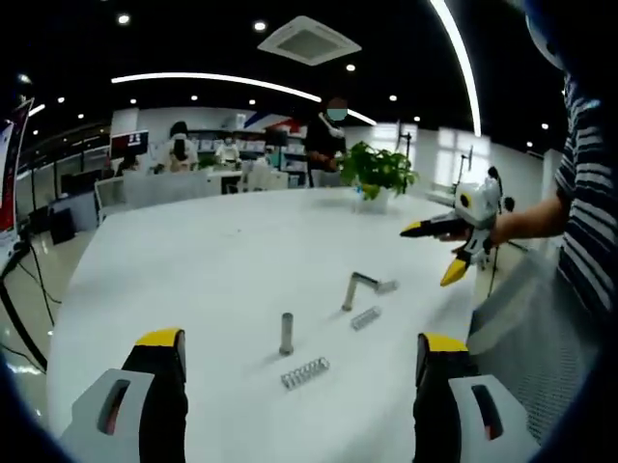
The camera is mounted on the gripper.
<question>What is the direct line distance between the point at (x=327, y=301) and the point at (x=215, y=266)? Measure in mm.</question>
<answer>About 228 mm, straight-line.</answer>
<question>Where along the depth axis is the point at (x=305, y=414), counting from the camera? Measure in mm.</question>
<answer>That's 138 mm.</answer>
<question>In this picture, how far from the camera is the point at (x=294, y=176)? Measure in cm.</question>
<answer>Estimated at 510.1 cm.</answer>
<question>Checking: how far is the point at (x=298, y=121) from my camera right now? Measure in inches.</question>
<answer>200.1 in from the camera.</answer>
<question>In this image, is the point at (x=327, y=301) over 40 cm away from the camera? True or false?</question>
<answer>False.</answer>
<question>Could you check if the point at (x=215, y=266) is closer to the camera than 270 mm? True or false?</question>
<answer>False.</answer>
